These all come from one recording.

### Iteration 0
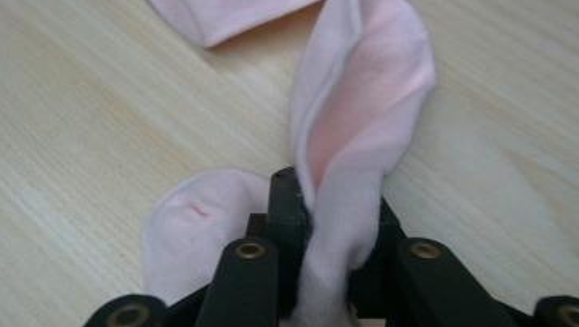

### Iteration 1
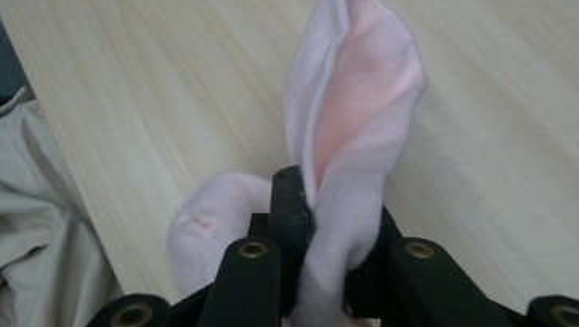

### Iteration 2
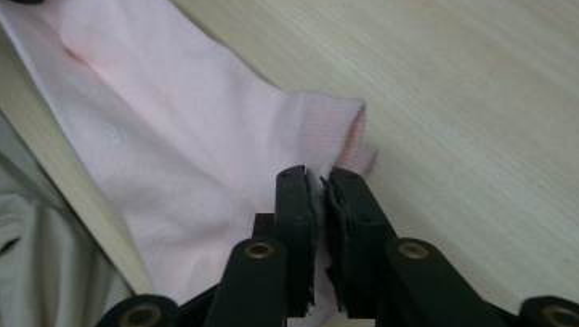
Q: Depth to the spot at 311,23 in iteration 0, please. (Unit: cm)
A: 14.5 centimetres
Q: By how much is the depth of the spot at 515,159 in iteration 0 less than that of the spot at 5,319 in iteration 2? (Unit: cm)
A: 7.6 centimetres
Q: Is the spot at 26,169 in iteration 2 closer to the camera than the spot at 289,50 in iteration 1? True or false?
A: false
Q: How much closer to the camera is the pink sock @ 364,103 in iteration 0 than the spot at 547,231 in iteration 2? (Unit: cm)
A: 2.6 centimetres
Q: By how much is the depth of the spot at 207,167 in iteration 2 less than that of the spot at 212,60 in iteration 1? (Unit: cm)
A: 4.6 centimetres
